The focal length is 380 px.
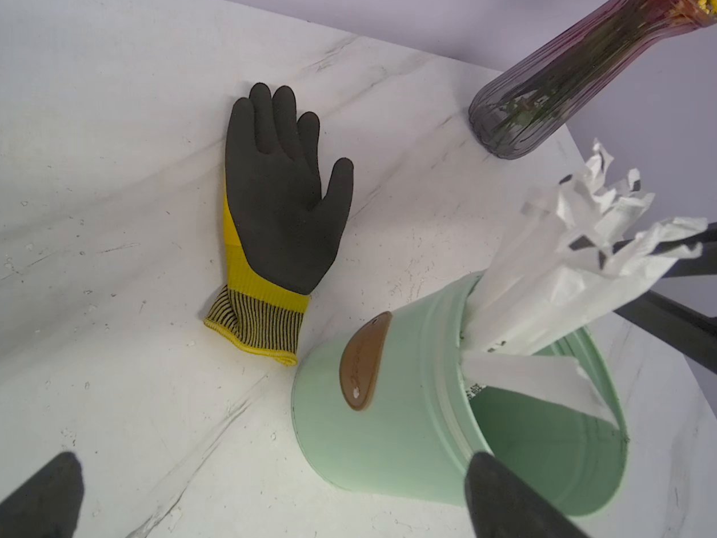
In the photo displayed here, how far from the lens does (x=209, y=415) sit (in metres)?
0.24

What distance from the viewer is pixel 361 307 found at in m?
0.35

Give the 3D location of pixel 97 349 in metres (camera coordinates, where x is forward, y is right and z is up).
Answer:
(0.217, -0.165, -0.048)

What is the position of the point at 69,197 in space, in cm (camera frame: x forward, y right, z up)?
(23.4, -20.2, 4.7)

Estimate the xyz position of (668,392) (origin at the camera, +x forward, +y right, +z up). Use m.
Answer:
(0.594, 0.385, -0.147)

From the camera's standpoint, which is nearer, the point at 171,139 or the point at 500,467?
the point at 500,467

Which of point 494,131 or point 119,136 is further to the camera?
point 494,131

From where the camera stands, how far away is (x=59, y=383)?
19.9cm

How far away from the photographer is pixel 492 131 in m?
0.55

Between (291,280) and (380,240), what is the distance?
4.94 inches

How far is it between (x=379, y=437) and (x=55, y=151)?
0.914 ft

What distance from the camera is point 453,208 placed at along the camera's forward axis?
479mm

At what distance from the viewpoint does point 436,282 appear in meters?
0.42

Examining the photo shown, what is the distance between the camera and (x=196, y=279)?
27.0cm

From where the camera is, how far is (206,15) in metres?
0.36

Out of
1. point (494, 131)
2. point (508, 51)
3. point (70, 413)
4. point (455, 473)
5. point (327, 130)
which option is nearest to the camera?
point (455, 473)

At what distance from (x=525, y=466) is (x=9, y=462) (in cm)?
27.8

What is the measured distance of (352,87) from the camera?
1.493 feet

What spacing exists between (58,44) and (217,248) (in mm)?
202

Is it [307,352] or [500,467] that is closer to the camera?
[500,467]

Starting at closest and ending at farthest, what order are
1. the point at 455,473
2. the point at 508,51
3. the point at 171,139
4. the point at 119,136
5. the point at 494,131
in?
1. the point at 455,473
2. the point at 119,136
3. the point at 171,139
4. the point at 494,131
5. the point at 508,51

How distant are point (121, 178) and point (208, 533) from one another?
0.23 metres

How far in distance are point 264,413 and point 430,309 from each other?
0.14 metres
